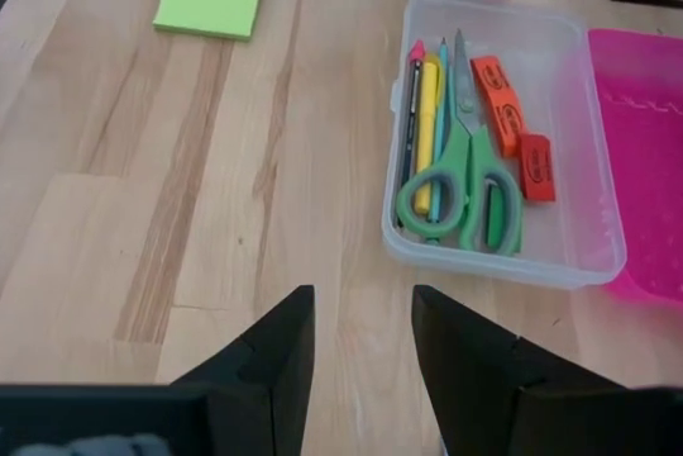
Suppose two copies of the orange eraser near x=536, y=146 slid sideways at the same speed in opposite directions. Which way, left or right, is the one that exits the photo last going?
left
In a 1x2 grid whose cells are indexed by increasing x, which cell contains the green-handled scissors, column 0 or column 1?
column 1
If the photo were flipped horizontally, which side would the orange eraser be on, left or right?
left
